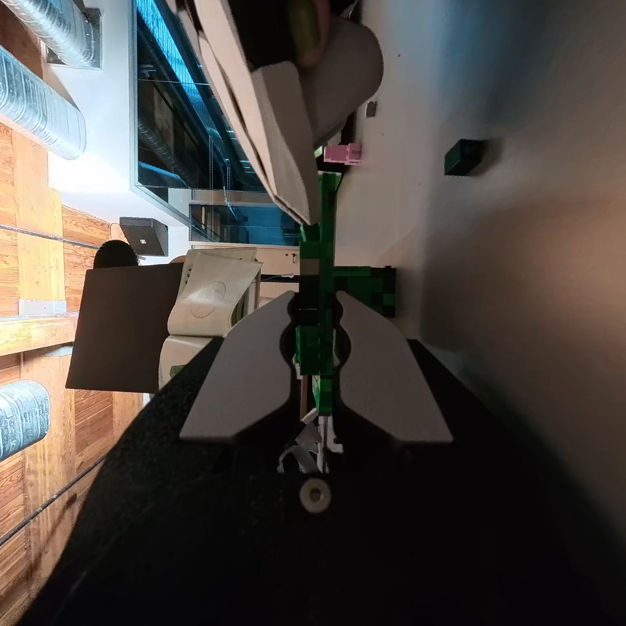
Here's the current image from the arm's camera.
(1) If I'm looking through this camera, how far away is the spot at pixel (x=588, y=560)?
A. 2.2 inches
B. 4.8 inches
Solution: A
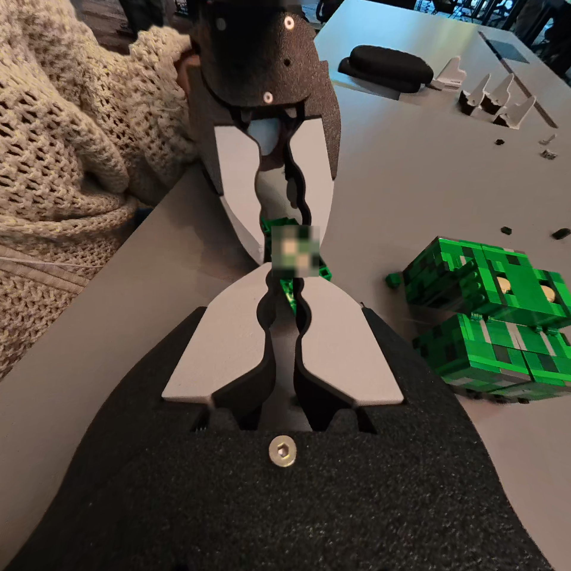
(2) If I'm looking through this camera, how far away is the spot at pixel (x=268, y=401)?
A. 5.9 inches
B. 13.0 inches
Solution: A
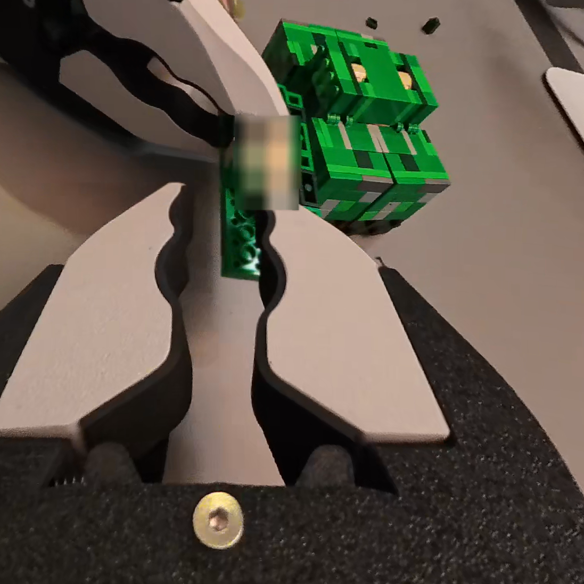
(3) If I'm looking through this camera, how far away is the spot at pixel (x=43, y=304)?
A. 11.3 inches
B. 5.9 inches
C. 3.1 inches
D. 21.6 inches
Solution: C
